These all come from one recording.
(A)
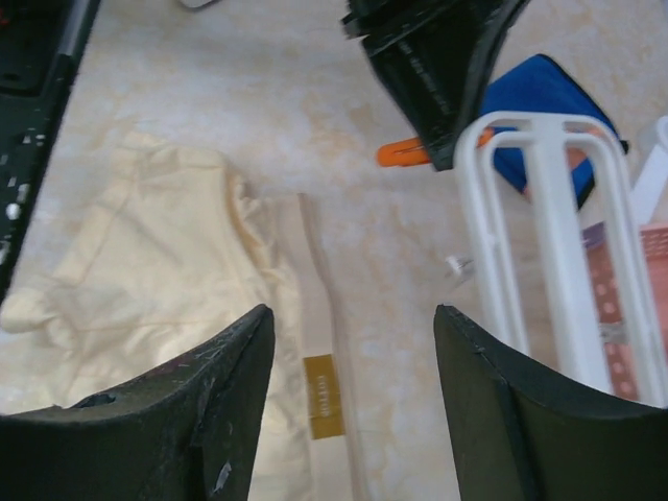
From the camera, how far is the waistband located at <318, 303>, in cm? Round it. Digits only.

34

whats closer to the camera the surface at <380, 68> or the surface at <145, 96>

surface at <380, 68>

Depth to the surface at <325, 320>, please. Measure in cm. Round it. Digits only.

34

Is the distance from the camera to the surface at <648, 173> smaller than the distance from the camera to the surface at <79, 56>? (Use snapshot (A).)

No.

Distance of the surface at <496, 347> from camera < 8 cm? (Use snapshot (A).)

No.

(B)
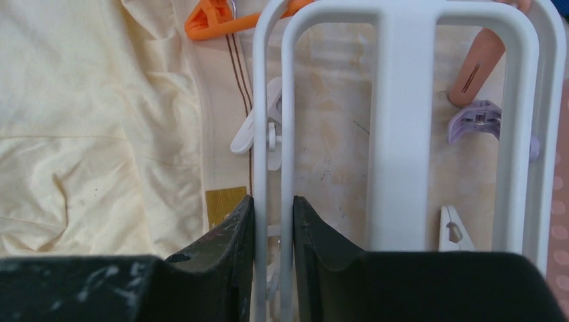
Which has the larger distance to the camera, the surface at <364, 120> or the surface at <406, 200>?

surface at <364, 120>

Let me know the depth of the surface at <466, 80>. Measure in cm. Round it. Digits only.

17

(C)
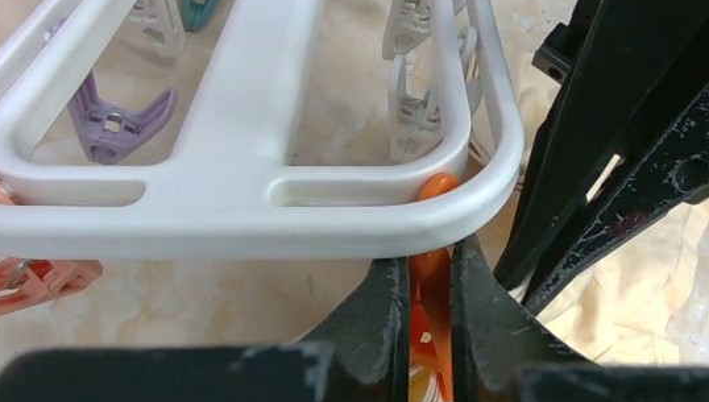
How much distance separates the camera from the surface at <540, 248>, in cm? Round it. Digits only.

16

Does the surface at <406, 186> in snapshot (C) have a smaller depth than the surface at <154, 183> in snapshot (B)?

Yes.

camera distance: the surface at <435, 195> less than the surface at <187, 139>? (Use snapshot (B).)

No.

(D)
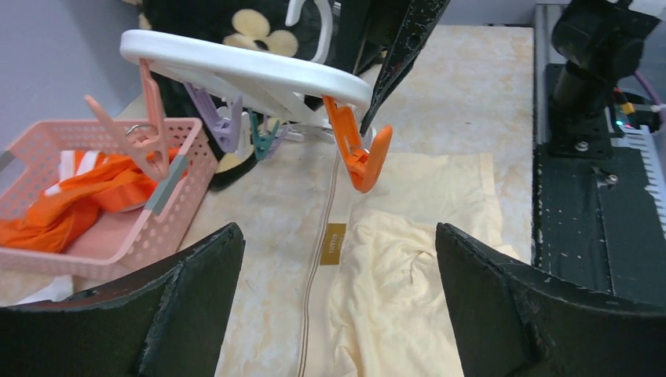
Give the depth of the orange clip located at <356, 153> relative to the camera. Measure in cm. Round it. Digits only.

19

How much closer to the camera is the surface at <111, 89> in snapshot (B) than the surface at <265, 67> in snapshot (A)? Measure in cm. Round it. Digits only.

27

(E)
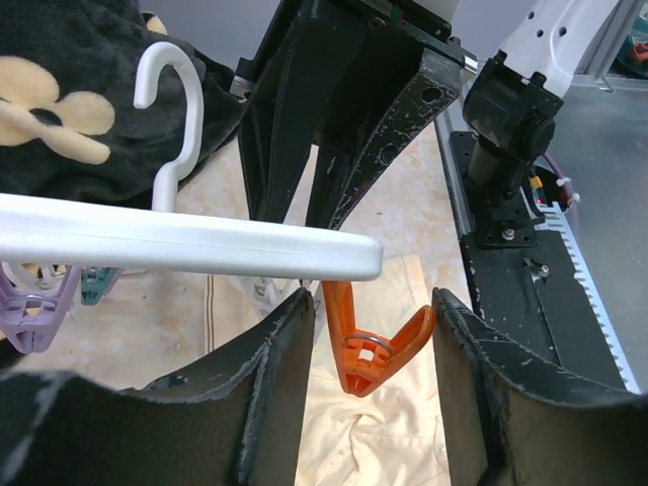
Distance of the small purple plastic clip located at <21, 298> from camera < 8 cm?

No.

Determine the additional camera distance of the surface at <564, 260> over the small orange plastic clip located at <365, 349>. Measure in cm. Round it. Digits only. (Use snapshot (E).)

29

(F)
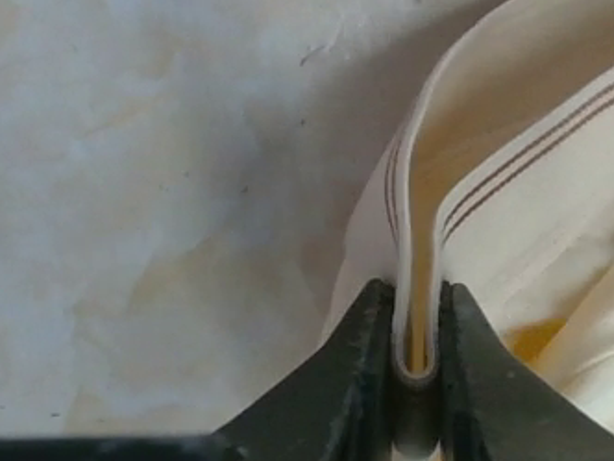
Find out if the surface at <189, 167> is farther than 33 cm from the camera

No.

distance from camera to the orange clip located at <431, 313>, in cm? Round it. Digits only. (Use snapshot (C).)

13

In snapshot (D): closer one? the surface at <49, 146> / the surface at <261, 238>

surface at <261, 238>

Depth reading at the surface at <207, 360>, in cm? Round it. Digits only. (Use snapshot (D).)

11

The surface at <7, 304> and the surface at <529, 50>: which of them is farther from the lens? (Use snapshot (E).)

surface at <529, 50>

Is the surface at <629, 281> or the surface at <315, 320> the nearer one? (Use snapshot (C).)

surface at <315, 320>

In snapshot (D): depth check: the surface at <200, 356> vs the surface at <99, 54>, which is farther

surface at <99, 54>

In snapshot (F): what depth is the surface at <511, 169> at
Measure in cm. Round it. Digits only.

15

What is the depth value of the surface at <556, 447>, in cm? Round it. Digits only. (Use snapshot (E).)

5

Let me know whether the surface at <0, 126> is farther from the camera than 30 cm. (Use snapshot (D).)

Yes.

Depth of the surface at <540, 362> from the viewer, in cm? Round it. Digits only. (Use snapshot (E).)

8

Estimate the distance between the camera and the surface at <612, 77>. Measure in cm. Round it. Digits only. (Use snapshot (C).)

13

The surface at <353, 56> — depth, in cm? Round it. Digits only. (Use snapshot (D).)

23

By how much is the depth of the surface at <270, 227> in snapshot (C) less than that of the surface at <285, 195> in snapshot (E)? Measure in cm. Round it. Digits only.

8

